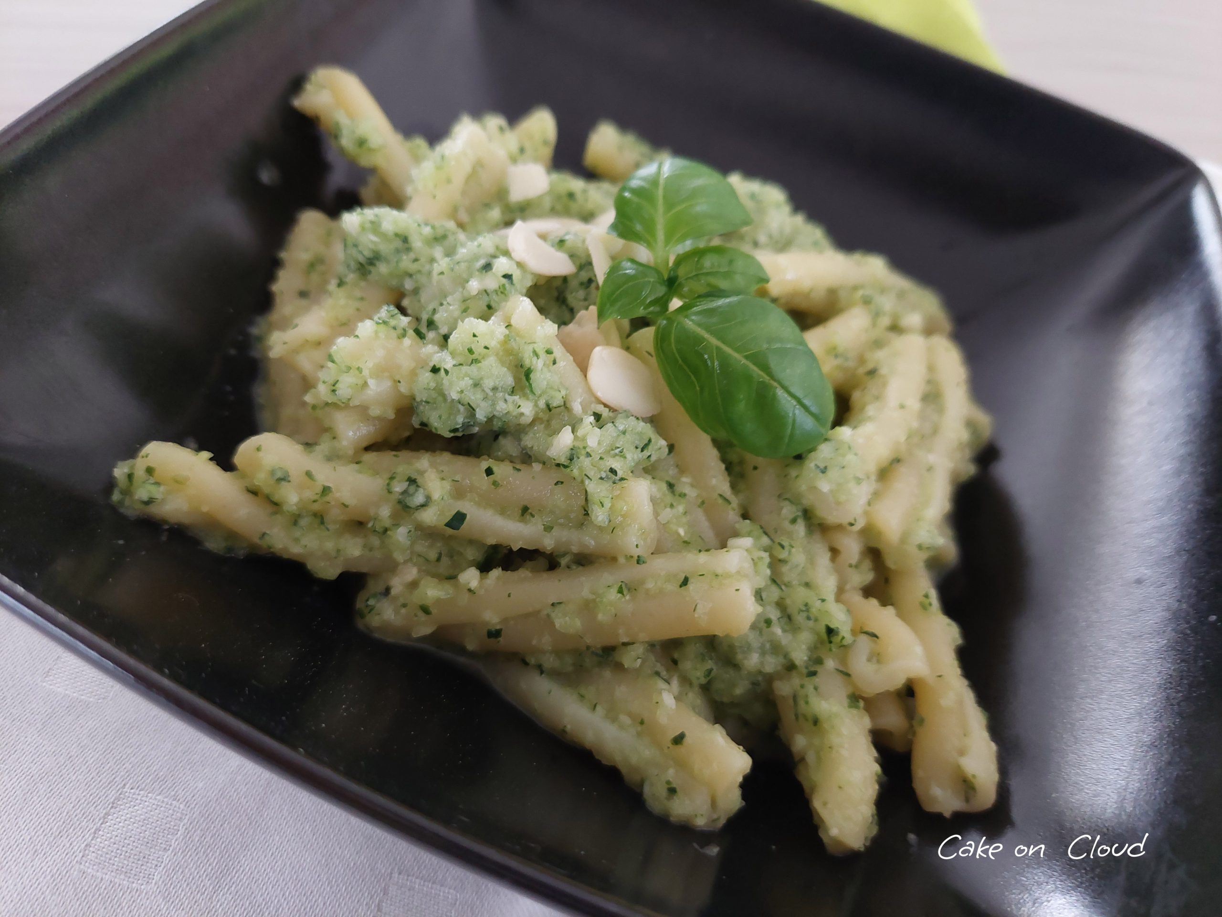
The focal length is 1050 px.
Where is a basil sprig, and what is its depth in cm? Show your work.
Location: (715, 313)
Opposite edges: (637, 171), (791, 453)
Apparent size = sqrt((791 - 637)^2 + (453 - 171)^2) = 321 px
Physical size ≈ 5.5 cm
Distance from the camera = focal length * physical size / apparent size = 1050 * 5.5 / 321 = 18.0 cm
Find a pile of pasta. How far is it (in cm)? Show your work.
Location: (604, 477)
Opposite edges: (280, 269), (995, 752)
Apparent size = sqrt((995 - 280)^2 + (752 - 269)^2) = 863 px
Physical size ≈ 15.1 cm
Distance from the camera = focal length * physical size / apparent size = 1050 * 15.1 / 863 = 18.4 cm
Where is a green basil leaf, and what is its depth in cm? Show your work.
Location: (744, 374)
Opposite edges: (668, 312), (823, 438)
Apparent size = sqrt((823 - 668)^2 + (438 - 312)^2) = 200 px
Physical size ≈ 3.4 cm
Distance from the camera = focal length * physical size / apparent size = 1050 * 3.4 / 200 = 17.9 cm
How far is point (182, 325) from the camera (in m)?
0.200
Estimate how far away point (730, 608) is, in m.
0.170
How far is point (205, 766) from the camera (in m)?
0.187
